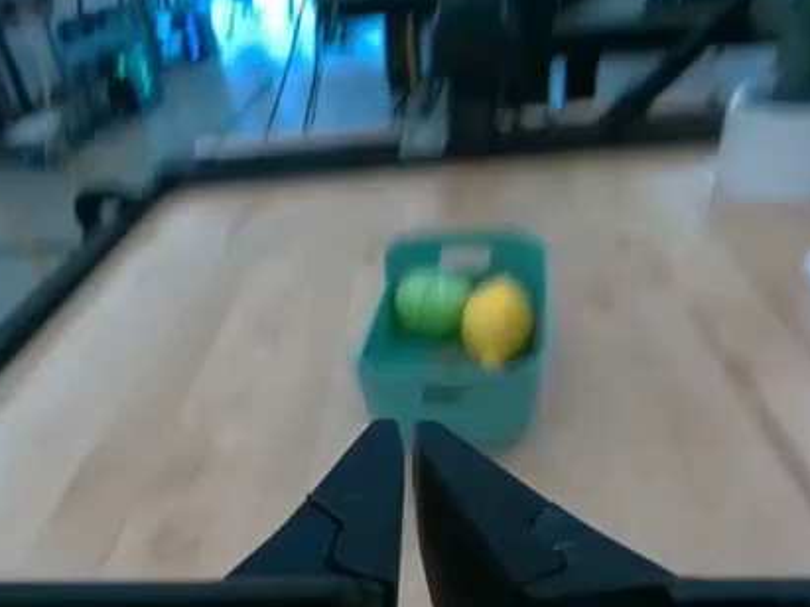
I want to know how far the tub located at column 456, row 351 is from the camera. [cm] -> 41.1 cm
Looking at the picture, what's the actual width of the green ball located at column 428, row 300? [cm] -> 4.6 cm
I need the actual distance from the tub located at column 456, row 351 to the green ball located at column 428, row 300, not the on-screen one. [cm] -> 3.7 cm
camera to the green ball located at column 428, row 300 distance pls
[cm] -> 41.0 cm
